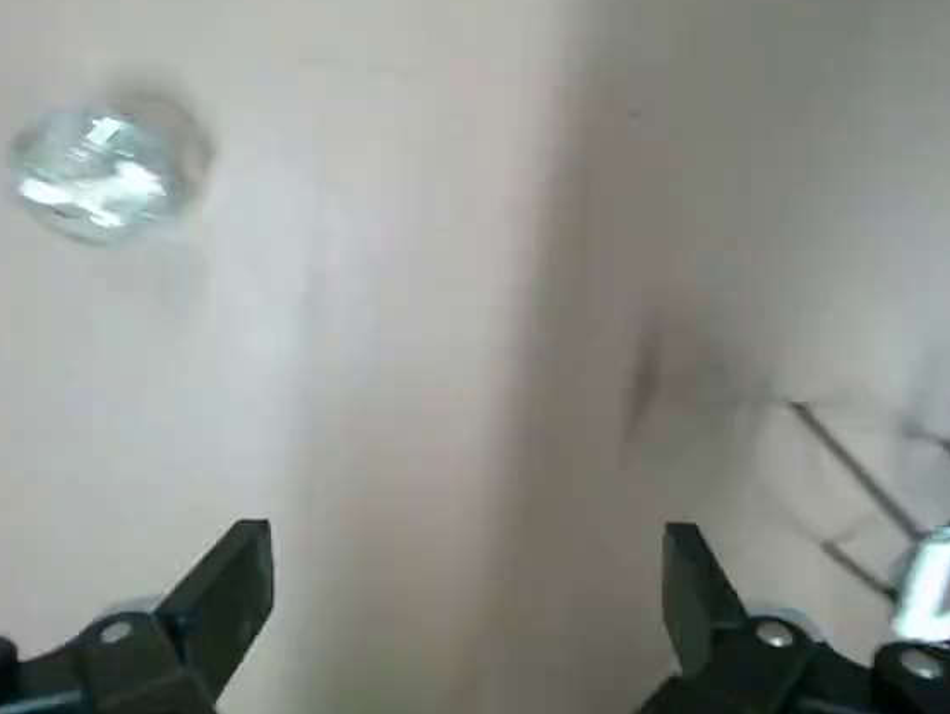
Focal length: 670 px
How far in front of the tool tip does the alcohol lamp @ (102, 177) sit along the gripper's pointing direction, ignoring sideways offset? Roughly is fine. Approx. 26 cm.
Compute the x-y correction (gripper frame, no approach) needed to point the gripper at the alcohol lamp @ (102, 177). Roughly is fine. 24 cm to the left / 10 cm up.
